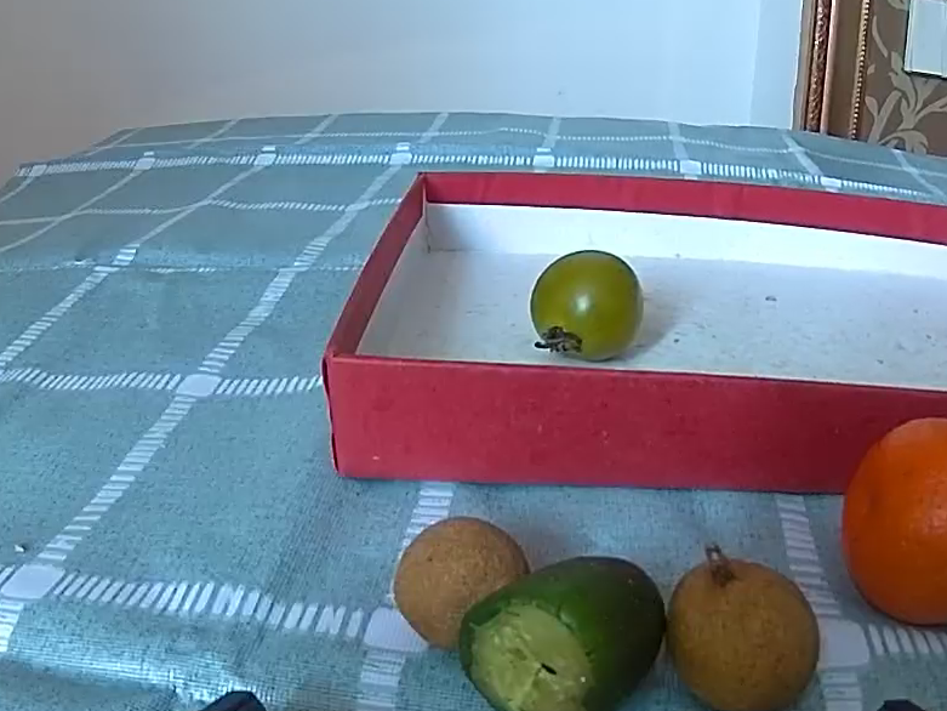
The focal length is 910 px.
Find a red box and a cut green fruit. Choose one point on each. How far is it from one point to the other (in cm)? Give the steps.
Red box: at (834, 319), depth ≈ 32.8 cm
Cut green fruit: at (558, 648), depth ≈ 14.4 cm
Difference across the image ≈ 13.5 cm
Depth difference = 32.8 − 14.4 = 18.4 cm
Straight-line distance = √(difference across the image² + depth difference²) = √(13.5² + 18.4²) = 22.8 cm
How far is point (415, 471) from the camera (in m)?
0.22
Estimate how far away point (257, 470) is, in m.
0.23
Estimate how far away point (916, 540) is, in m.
0.17
